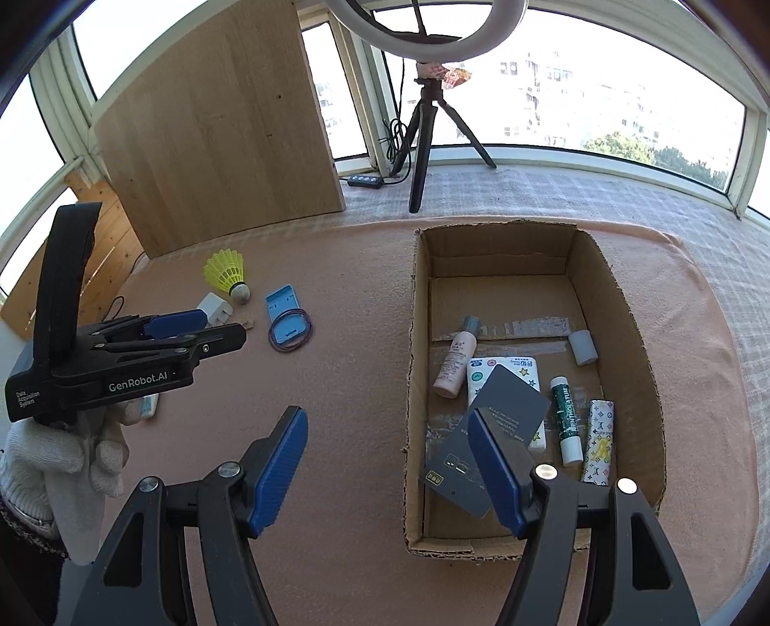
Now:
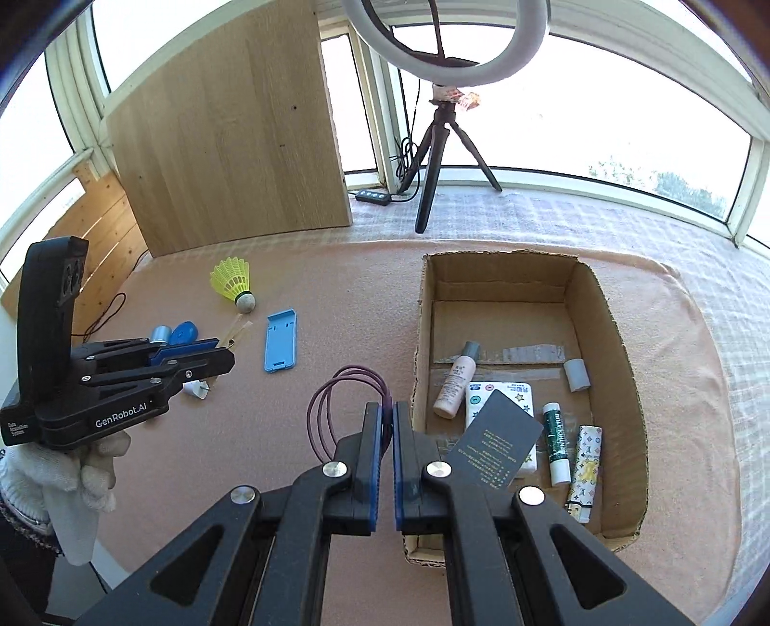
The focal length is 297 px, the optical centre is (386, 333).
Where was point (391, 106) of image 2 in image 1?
[377, 89]
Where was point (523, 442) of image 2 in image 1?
[530, 419]
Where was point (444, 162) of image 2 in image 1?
[435, 141]
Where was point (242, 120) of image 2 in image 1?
[228, 114]
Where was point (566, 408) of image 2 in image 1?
[574, 382]
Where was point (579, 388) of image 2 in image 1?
[586, 361]
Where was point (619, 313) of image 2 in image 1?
[624, 283]
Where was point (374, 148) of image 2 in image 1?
[363, 132]
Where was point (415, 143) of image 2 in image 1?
[404, 124]
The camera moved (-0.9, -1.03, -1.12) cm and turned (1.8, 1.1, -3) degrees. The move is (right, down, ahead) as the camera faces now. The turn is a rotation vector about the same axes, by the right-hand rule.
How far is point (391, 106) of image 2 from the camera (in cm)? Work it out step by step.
Match in image 1: (377, 89)
Lens distortion: too large to triangulate
Depth by eye ≈ 37.4 cm
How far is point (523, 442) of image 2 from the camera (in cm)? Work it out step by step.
Match in image 1: (530, 419)
Lens distortion: too large to triangulate
Depth by eye ≈ 18.6 cm
